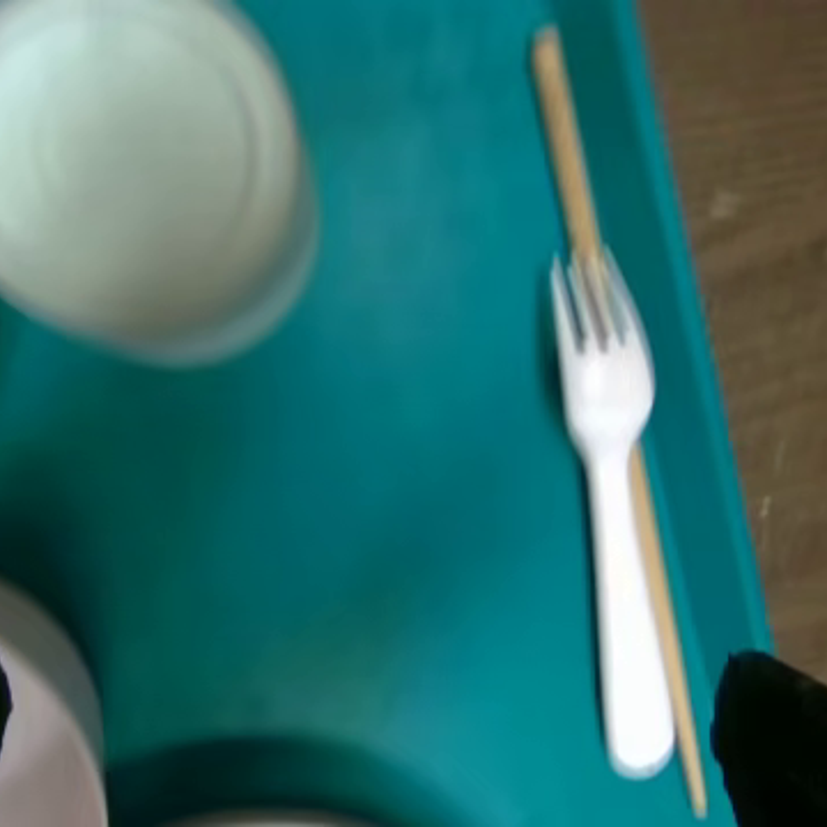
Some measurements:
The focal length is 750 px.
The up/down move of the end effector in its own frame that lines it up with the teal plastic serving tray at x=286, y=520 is 49 mm down.
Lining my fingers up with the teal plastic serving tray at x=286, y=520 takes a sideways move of 22 mm left.
